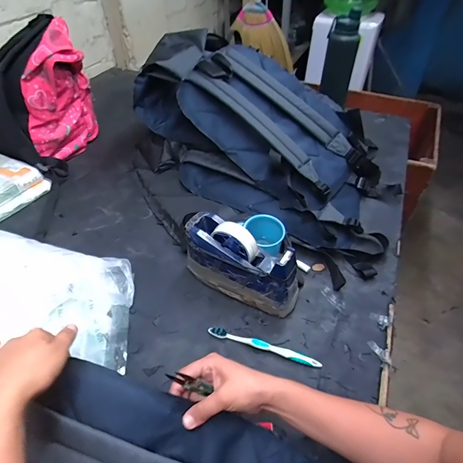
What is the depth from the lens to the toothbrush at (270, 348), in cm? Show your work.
Edges: (207, 329), (322, 365)
True size across the line of sight ≈ 18.8 cm
Apparent size = sqrt((322 - 207)^2 + (365 - 329)^2) = 121 px
Focal length ≈ 320 px
Distance = focal length * true size / apparent size = 320 * 18.8 / 121 = 49.7 cm
